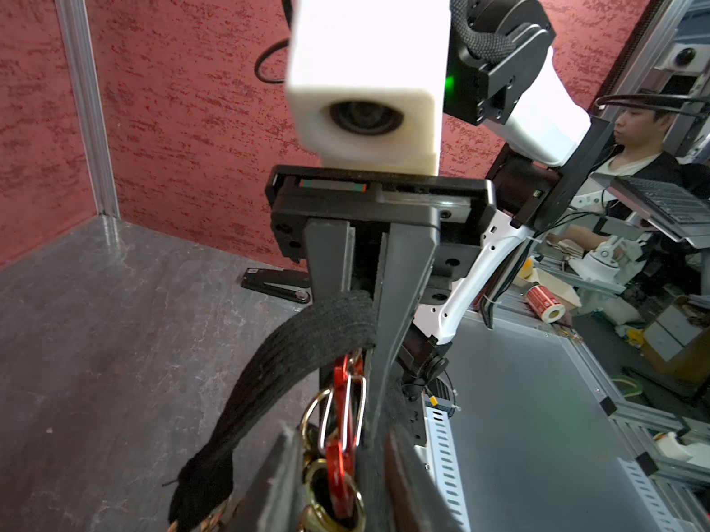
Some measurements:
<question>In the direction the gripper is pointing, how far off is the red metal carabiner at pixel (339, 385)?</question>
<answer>1.5cm</answer>
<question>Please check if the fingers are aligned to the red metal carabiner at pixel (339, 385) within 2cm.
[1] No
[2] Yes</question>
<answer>2</answer>
